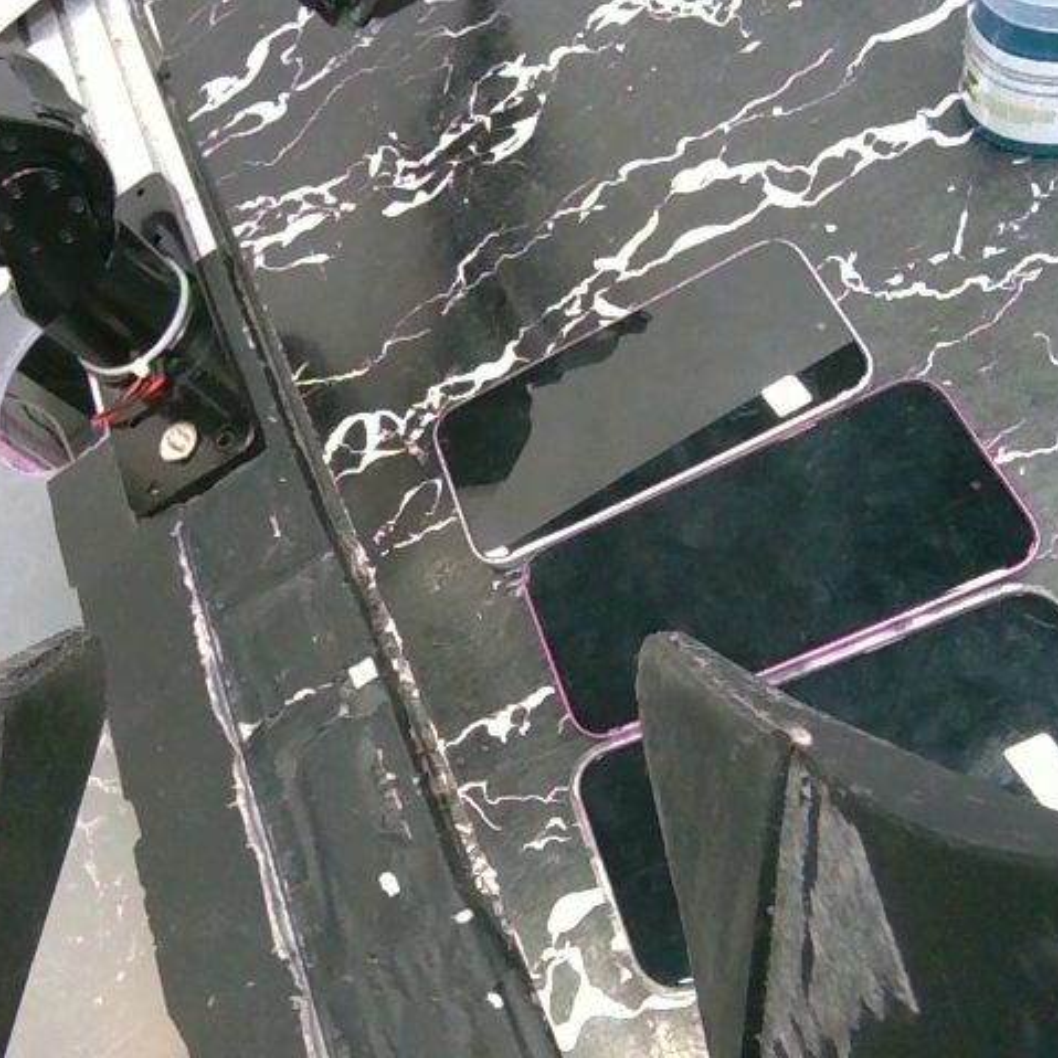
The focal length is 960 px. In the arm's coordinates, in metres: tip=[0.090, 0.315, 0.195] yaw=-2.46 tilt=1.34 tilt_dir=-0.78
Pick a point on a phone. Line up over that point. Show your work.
Phone: at (729, 361)
Spot straight below the gripper: (630, 814)
Gap right in the picture ~ 0.052 m
Gap up in the picture ~ 0.146 m
Picture right, in the arm's axes = (cos(yaw), sin(yaw)) = (cos(-2.46), sin(-2.46)) = (-0.777, -0.630)
Picture up, in the arm's axes = (-sin(yaw), cos(yaw)) = (0.630, -0.777)
Move = gap right * picture right + gap up * picture up = 0.052 * (-0.777, -0.630) + 0.146 * (0.630, -0.777) = (0.052, -0.146) m
New position = tip + move = (0.090, 0.315) + (0.052, -0.146) = (0.142, 0.169) m
Length of the move = sqrt(0.052**2 + (-0.146)**2) = 0.155 m
Lined up before the move (within 0.02 m)? 0.155 >= 0.02, so no
